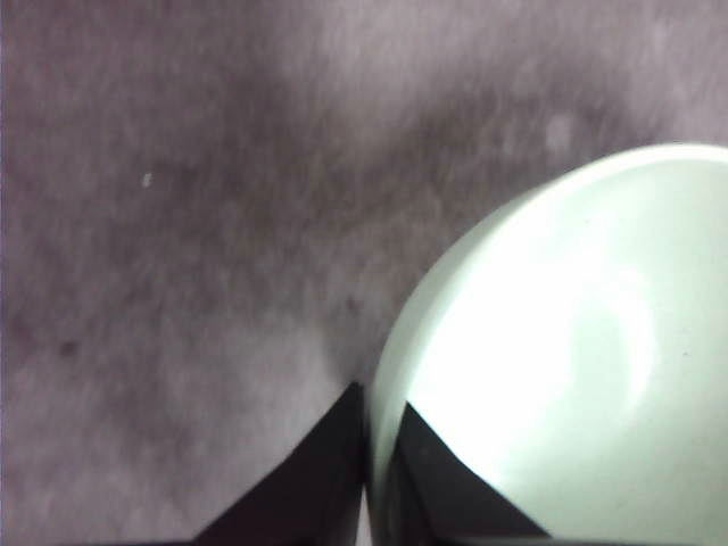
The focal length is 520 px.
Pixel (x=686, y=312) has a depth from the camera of sixteen centimetres.
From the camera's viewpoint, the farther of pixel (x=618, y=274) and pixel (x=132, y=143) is pixel (x=618, y=274).
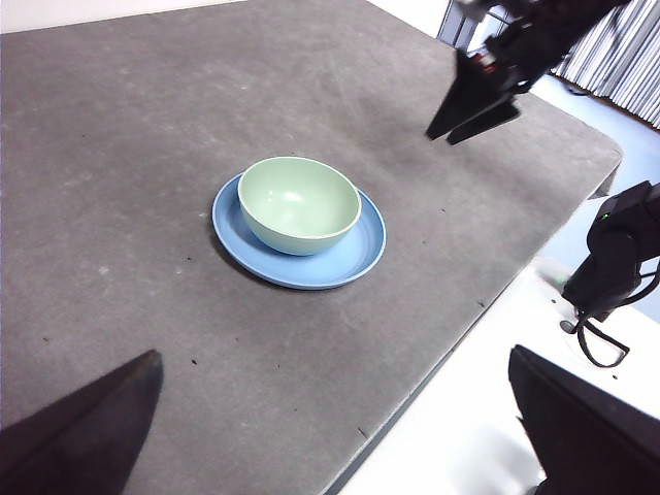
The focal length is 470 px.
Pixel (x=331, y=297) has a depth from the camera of fifty centimetres.
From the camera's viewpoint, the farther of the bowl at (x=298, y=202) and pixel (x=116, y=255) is the bowl at (x=298, y=202).
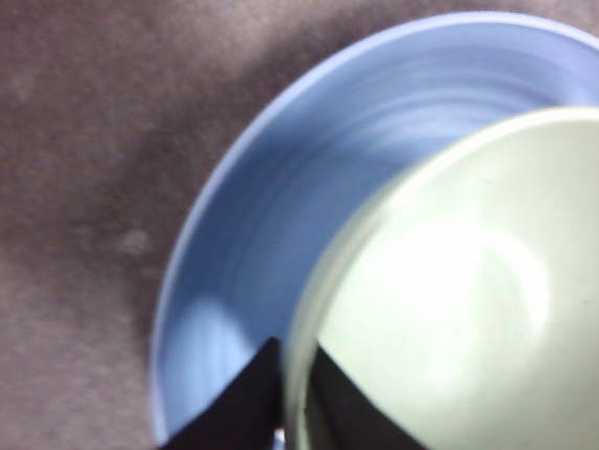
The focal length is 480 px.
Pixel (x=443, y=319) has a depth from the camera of sixteen centimetres.
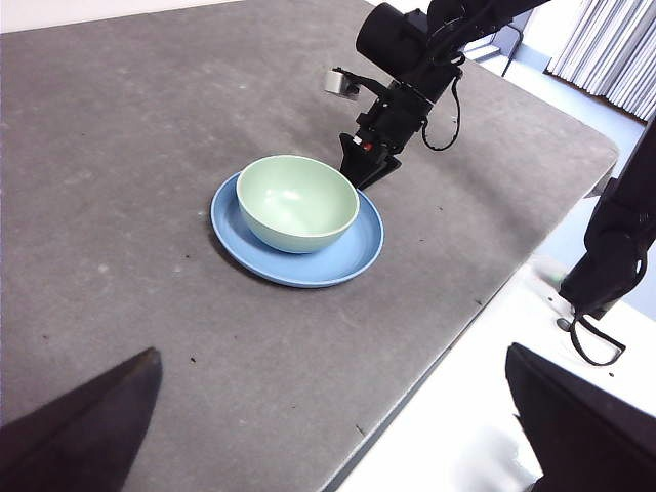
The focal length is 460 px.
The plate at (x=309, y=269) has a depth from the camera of fifty-one centimetres.
